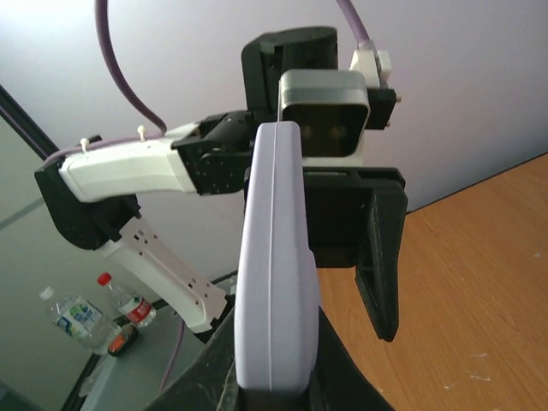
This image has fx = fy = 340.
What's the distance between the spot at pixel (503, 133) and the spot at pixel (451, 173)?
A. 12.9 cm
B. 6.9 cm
A
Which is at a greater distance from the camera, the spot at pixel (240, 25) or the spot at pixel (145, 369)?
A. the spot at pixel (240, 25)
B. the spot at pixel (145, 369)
B
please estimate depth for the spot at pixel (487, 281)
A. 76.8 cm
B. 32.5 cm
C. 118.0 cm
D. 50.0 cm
D
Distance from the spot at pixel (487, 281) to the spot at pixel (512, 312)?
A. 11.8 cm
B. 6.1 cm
B
